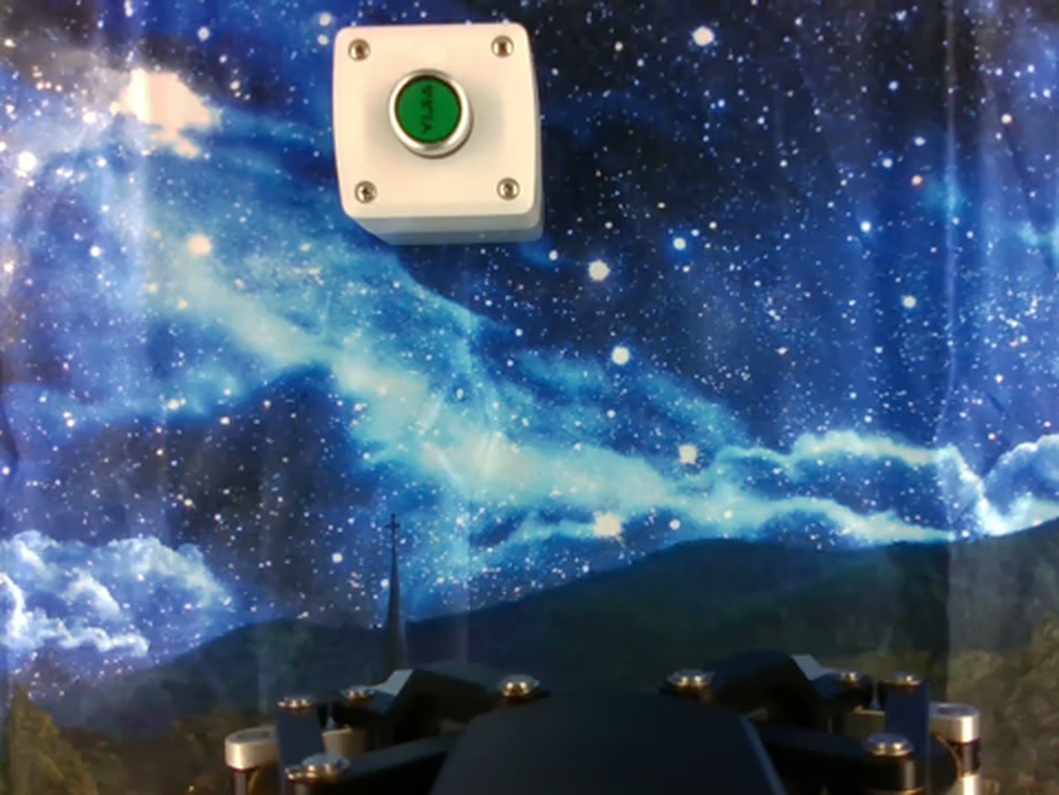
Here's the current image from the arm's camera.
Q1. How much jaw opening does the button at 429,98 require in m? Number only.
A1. 0.027

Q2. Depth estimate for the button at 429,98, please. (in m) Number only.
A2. 0.357

